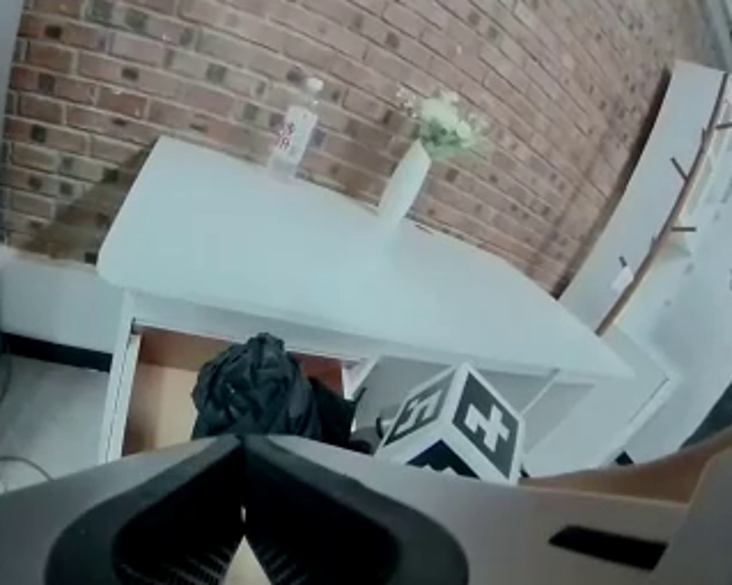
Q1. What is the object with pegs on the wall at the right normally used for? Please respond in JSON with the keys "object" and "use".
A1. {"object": "peg rail", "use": "hanging items such as coats or bags"}

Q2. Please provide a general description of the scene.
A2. The photo is a tilted view of a white piece of furniture standing against a brick wall, with a few items on its top. An open drawer below appears to hold a bundle of black material, and a cube bearing black and white marker patterns is nearby. The dark jaws of a gripper are visible at the bottom edge.

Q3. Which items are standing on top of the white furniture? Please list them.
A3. A clear bottle and a white vase of flowers.

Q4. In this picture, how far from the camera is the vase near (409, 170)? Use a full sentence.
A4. The camera is separated from the vase near (409, 170) by 79.3 cm.

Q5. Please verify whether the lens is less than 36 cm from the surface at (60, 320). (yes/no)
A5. no

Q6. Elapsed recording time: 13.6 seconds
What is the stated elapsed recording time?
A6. 13.6 seconds

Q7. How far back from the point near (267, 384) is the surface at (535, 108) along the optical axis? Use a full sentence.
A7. The front-to-back separation from the point near (267, 384) back to the surface at (535, 108) is 83.0 cm.

